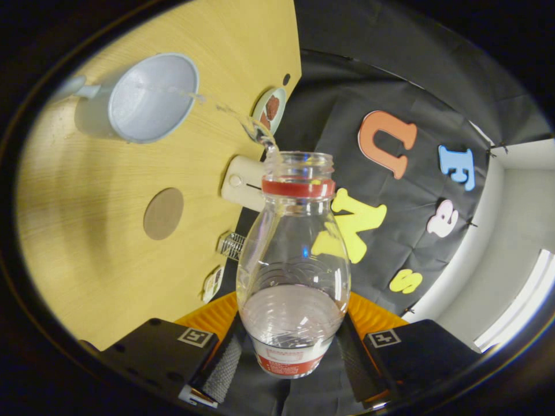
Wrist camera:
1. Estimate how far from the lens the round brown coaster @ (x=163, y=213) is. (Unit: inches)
~11.4 in
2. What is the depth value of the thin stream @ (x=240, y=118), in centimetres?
~39.7 cm
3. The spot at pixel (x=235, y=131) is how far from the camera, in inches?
~16.1 in
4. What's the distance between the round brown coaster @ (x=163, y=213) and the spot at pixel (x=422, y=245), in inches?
~48.9 in
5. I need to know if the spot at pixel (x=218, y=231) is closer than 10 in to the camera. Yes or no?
no
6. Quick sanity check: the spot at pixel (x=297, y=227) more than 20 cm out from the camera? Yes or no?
no
